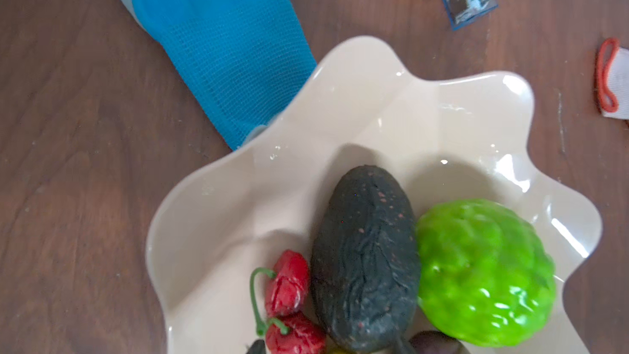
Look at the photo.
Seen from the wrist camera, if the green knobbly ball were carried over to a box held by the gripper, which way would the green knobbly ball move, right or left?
left
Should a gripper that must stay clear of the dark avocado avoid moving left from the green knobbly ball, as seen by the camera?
yes
